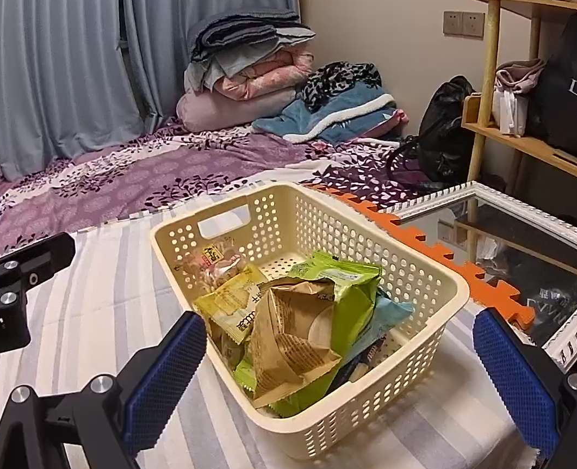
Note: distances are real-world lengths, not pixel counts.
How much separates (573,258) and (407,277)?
1.154ft

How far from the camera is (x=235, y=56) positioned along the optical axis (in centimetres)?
128.2

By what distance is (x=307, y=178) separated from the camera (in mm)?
963

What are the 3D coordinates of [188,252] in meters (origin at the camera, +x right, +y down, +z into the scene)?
(-0.123, 0.022, 0.398)

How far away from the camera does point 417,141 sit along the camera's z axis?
89.9cm

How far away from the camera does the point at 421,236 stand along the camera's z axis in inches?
19.14

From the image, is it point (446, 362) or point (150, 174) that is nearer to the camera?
point (446, 362)

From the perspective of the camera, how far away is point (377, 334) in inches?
11.53

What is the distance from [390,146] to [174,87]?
1168 millimetres

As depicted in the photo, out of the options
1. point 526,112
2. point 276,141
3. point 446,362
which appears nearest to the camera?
point 446,362

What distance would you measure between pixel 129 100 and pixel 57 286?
1.242m

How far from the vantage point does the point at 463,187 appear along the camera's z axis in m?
0.635

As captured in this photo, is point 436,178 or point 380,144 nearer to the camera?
point 436,178

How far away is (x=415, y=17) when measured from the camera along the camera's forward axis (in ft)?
3.257

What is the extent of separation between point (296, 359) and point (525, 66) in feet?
2.430

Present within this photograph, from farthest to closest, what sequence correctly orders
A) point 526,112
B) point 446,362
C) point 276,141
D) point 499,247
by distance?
point 276,141 → point 526,112 → point 499,247 → point 446,362

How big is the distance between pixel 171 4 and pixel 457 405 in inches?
73.65

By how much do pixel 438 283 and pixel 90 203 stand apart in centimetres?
103.0

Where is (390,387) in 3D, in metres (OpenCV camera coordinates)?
(0.080, 0.128, 0.247)

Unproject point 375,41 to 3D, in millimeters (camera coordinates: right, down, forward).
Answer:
(350, -833, 1232)

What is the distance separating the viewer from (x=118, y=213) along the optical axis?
2.829 ft

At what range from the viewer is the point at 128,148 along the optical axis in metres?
1.384

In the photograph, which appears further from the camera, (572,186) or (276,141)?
(276,141)
